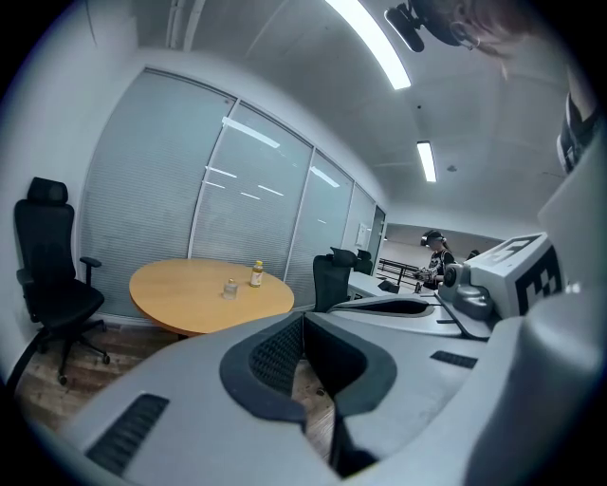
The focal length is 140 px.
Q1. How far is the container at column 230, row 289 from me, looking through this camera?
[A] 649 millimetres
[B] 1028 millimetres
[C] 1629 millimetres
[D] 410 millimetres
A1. A

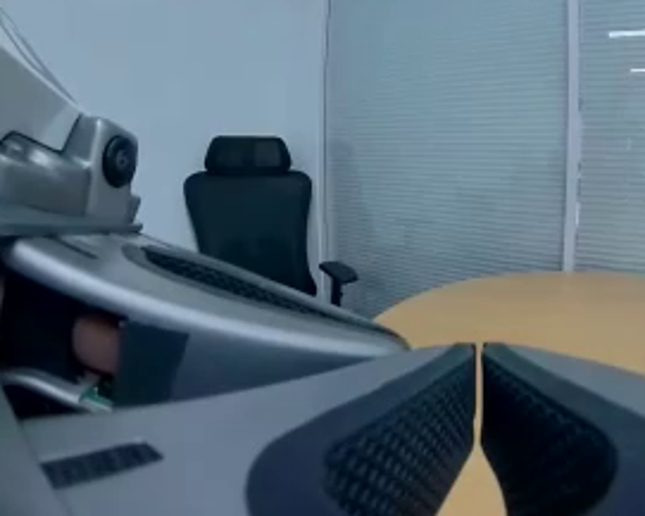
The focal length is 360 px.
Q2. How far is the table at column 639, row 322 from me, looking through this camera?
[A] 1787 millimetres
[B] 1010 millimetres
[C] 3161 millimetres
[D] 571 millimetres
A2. D

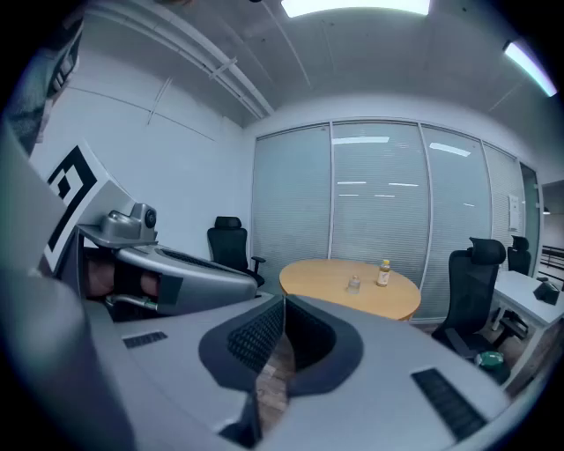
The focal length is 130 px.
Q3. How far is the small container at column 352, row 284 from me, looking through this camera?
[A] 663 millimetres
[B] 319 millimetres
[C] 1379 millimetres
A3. A

